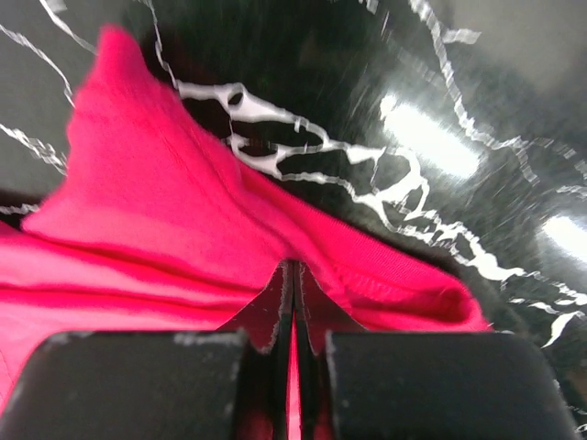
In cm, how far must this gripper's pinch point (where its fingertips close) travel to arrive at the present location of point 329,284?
1.7

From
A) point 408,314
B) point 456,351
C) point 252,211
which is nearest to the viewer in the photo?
point 456,351

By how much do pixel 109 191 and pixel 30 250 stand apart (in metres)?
0.053

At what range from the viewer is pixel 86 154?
120 mm

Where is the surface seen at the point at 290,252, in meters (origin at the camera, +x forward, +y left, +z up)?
(0.145, 0.003, -0.012)

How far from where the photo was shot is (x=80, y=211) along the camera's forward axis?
0.136 metres

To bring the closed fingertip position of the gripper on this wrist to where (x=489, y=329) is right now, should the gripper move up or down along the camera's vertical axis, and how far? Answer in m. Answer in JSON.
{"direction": "down", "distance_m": 0.030}

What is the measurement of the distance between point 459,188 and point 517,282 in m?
0.055

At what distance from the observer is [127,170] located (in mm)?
124

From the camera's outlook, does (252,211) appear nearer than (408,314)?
Yes

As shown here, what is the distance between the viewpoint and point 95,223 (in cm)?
14.0

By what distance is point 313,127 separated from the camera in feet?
0.421

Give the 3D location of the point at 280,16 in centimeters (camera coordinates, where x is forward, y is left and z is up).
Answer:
(11.2, 0.5, 6.5)

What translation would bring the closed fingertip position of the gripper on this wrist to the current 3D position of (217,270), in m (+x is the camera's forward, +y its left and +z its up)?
(0.002, 0.032, 0.000)

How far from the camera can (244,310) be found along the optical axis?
0.094m

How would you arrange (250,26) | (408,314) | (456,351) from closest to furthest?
(456,351) < (250,26) < (408,314)

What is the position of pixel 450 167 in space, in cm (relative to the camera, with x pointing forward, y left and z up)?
(13.1, -5.6, 2.1)

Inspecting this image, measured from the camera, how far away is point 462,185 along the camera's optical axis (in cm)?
13.4

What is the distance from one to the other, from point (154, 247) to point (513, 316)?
162 mm

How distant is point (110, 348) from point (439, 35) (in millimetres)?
122

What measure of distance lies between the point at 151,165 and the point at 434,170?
0.101 m

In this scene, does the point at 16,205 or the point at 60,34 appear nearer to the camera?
the point at 60,34

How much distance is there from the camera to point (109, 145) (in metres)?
0.118

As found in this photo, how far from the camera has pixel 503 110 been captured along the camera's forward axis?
12.0cm

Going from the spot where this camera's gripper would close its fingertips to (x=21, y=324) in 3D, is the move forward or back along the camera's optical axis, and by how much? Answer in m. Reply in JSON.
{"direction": "forward", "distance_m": 0.024}

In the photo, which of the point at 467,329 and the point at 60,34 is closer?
the point at 60,34

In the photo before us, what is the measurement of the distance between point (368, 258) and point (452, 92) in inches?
2.73
